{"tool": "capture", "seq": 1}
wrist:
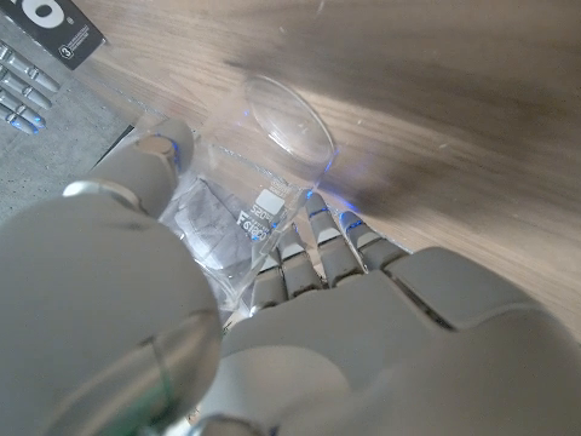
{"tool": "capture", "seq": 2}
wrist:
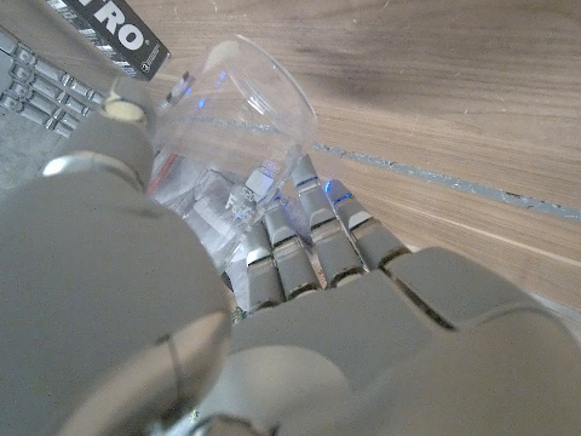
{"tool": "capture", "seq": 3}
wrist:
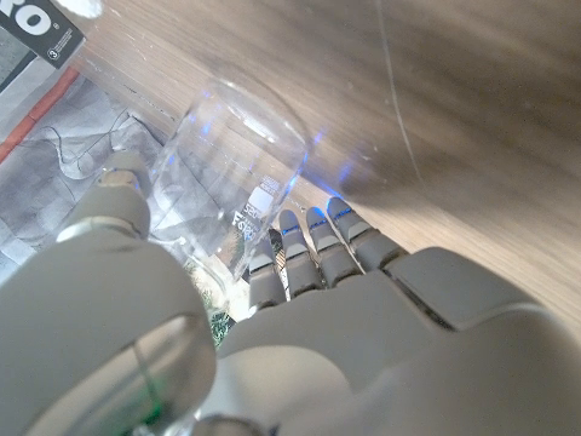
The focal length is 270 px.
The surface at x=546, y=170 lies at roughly 69 millimetres from the camera.
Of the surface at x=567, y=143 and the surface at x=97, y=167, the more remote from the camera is the surface at x=97, y=167.
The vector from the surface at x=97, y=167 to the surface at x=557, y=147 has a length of 844 millimetres.
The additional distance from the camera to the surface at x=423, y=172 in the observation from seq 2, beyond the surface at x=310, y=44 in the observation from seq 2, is 70 millimetres.
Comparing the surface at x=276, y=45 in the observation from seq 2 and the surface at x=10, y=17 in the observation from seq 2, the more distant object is the surface at x=10, y=17 in the observation from seq 2.
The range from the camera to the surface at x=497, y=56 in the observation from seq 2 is 146 millimetres.
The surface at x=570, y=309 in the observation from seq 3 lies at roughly 121 millimetres from the camera.
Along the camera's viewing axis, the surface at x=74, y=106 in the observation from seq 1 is 827 millimetres out.
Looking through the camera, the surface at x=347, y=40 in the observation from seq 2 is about 187 millimetres away.
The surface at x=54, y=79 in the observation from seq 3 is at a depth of 770 millimetres.
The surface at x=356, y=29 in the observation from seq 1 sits 84 millimetres from the camera.
